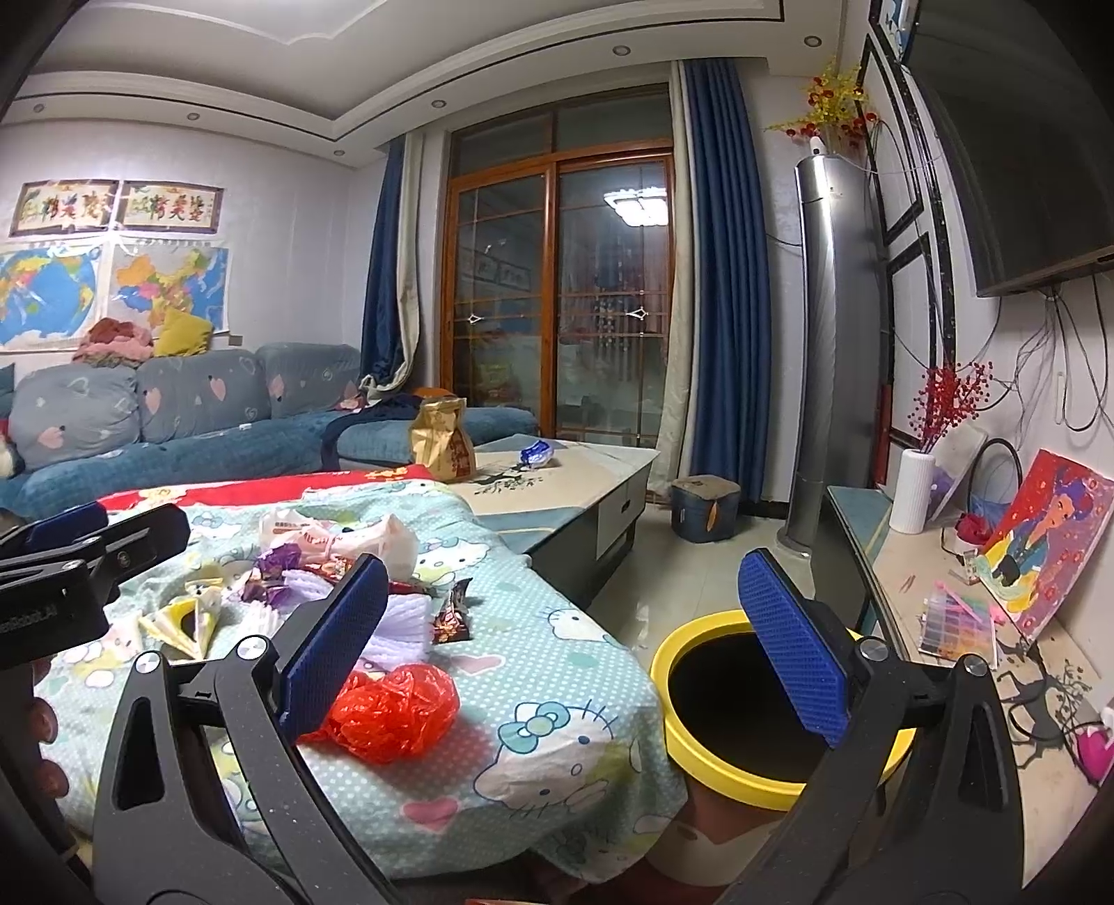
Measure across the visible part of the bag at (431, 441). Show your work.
True size ≈ 17.3 cm
Edge pixels: (411, 445), (467, 436)
Size in the image = √((467 − 411)² + (445 − 436)²) = 57 px
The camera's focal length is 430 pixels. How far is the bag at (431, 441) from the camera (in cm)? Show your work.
Depth = focal length × true size / size in the image = 430 × 17.3 / 57 = 130.5 cm
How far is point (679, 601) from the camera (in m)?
1.36
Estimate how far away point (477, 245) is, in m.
2.79
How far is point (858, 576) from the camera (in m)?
0.69
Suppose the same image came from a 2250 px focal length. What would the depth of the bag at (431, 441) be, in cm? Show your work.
Depth = focal length × true size / size in the image = 2250 × 17.3 / 57 = 682.9 cm
